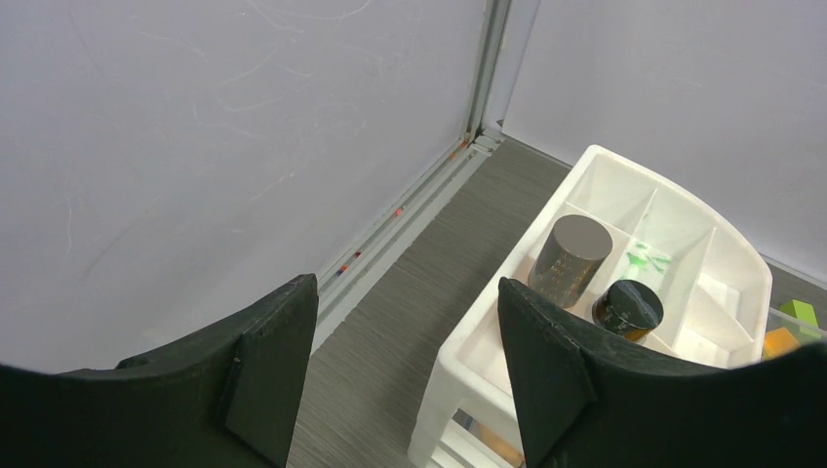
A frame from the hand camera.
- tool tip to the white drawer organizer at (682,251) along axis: 12.5 cm
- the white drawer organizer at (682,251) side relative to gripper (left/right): right
